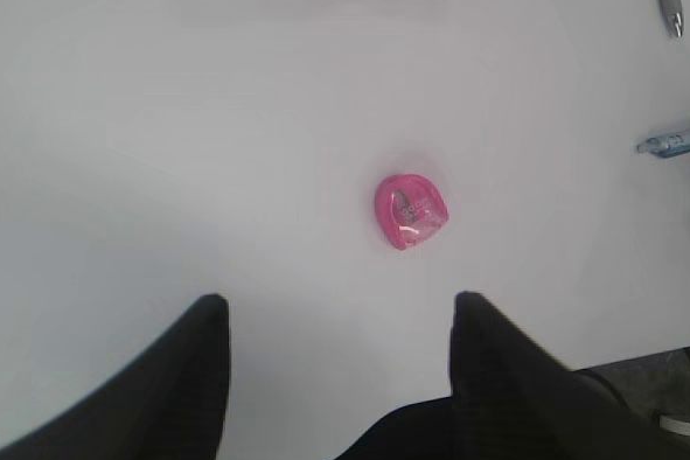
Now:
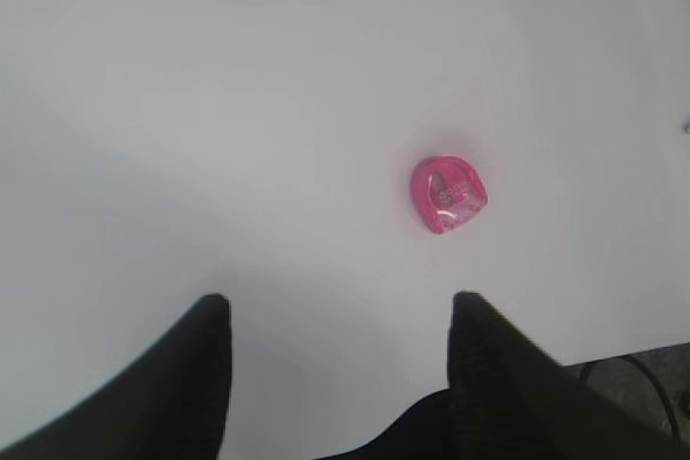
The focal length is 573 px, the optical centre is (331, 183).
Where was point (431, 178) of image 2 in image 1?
[393, 195]
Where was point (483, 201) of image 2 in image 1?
[445, 218]
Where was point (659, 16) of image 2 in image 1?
[610, 42]
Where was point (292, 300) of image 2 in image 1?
[257, 317]
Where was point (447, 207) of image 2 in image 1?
[410, 223]
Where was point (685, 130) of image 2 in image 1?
[637, 150]
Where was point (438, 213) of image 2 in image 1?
[401, 229]
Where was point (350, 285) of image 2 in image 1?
[315, 301]
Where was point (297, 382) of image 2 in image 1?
[261, 399]
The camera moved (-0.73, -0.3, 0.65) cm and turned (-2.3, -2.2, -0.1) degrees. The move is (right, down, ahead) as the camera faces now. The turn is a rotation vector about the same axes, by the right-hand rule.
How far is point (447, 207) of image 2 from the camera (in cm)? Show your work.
Same point in image 1: (410, 223)
Lens distortion: small
With the camera's turn undone = (410, 223) rotated by (2.3, 2.2, 0.1) degrees = (432, 200)
Disparity in x = 432 - 447 = -15 px
Pixels from centre = 432 - 331 = 101 px
Depth = (focal length * move right - pixels from centre * move ahead) / disparity = (573 * (-0.73) - 101 * 0.65) / (-15) = (-418.29 - 65.65) / (-15) = -483.94 / (-15) = 32.3 cm
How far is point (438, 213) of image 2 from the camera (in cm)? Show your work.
Same point in image 1: (401, 229)
Lens distortion: small
With the camera's turn undone = (401, 229) rotated by (2.3, 2.2, 0.1) degrees = (423, 206)
Disparity in x = 423 - 438 = -15 px
Pixels from centre = 423 - 331 = 92 px
Depth = (focal length * move right - pixels from centre * move ahead) / disparity = (573 * (-0.73) - 92 * 0.65) / (-15) = (-418.29 - 59.8) / (-15) = -478.09 / (-15) = 31.9 cm
